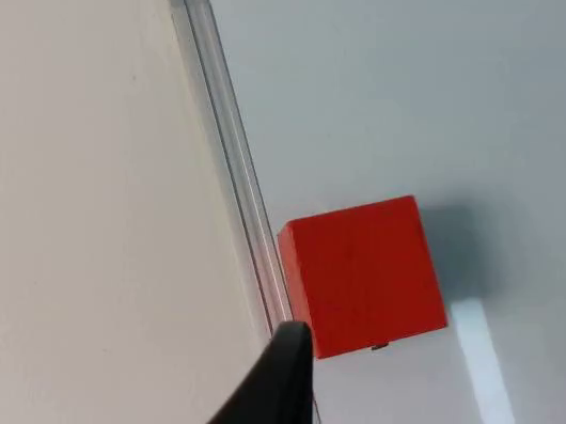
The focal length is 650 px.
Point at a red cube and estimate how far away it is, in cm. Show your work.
Pixel: (364, 273)
Edges: (346, 209), (377, 346)
Size in pixels = √((377 − 346)² + (346 − 209)²) = 140 px
Physical size ≈ 5.3 cm
Distance from the camera = focal length × physical size ÷ size in pixels = 650 × 5.3 ÷ 140 = 24.6 cm
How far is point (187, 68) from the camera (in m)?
0.314
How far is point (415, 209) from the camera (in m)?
0.258
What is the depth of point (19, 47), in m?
0.304
